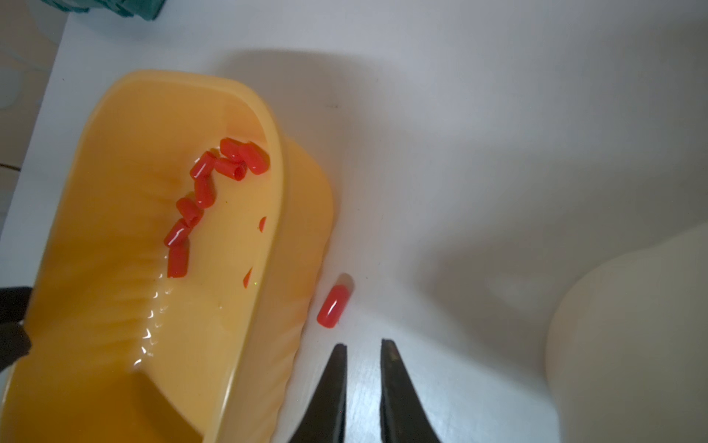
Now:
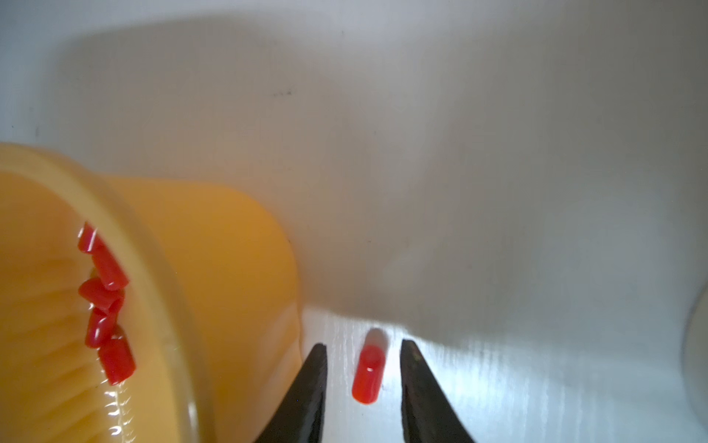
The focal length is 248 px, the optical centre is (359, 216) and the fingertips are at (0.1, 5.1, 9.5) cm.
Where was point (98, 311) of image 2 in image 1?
[183, 221]
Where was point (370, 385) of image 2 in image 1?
[332, 315]
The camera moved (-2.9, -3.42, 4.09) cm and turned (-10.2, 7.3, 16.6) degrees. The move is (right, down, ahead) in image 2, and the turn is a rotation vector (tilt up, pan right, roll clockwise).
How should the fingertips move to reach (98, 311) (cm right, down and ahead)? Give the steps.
Match in image 1: (183, 221)
Lens distortion: small, but non-square pixels can throw off triangulation
Depth by eye ~ 13.4 cm
Right of the camera ~ -14.2 cm
Down from the camera ~ 4.8 cm
From the fingertips = (right, down, depth) - fingertips = (-14.2, 4.8, 13.4) - (0.1, 5.1, 9.5) = (-14.3, -0.3, 3.9) cm
Between the fingers? no
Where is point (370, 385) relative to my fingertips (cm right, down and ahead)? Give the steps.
Match in image 1: (332, 315)
Lens distortion: small
With the camera's turn undone = (332, 315) rotated by (10.2, -7.3, -16.6) degrees = (325, 276)
Parallax in y = 276 - 385 = -109 px
Pixels from centre = 276 - 216 = 60 px
Depth = (focal length * move down - pixels from centre * move ahead) / parallax = (248 * (-3.42) - 60 * 4.09) / (-109) = (-848.16 - 245.4) / (-109) = -1093.56 / (-109) = 10.0 cm
Right of the camera ~ 0.4 cm
Down from the camera ~ 6.4 cm
From the fingertips = (right, down, depth) - fingertips = (0.4, 6.4, 10.0) - (0.1, 5.1, 9.5) = (0.3, 1.3, 0.5) cm
Between the fingers? maybe
